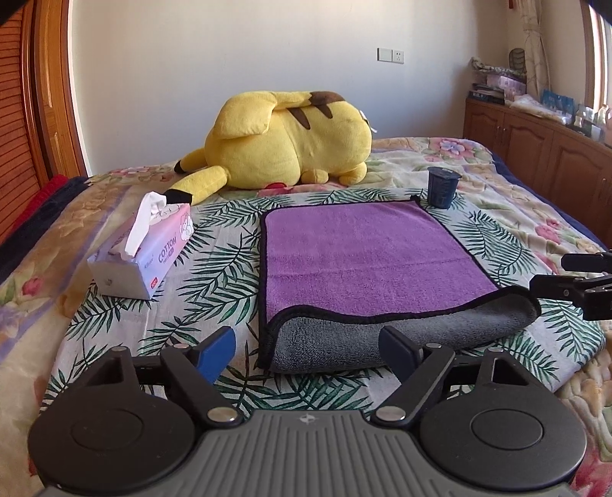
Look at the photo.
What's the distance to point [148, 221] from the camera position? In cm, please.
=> Roughly 31.2 cm.
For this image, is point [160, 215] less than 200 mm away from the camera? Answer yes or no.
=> no
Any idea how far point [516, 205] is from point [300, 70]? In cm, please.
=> Estimated: 130.7 cm.
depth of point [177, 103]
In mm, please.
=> Somewhere near 1284 mm.
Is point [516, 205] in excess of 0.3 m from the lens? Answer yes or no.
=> yes
